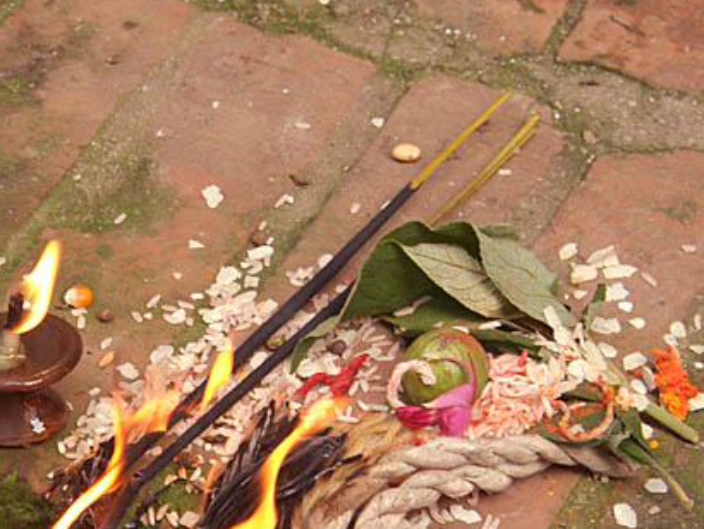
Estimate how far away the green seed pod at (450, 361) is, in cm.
233.0
